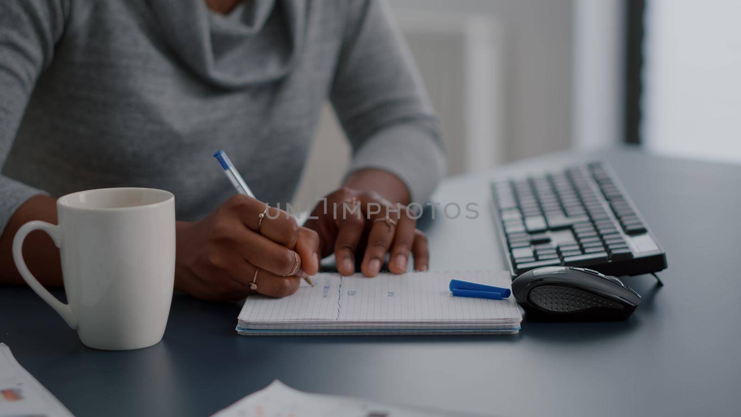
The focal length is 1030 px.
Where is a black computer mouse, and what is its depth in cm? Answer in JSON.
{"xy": [573, 294], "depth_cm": 71.0}
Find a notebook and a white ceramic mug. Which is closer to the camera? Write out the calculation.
Notebook: at (383, 306), depth: about 72.9 cm
White ceramic mug: at (112, 265), depth: about 66.0 cm
Depths: 66.0 < 72.9
Closer to the camera: white ceramic mug
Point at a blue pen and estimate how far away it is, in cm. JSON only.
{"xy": [239, 182], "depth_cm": 78.9}
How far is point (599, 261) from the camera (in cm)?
78.0
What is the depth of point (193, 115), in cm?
102.2
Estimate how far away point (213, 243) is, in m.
0.743
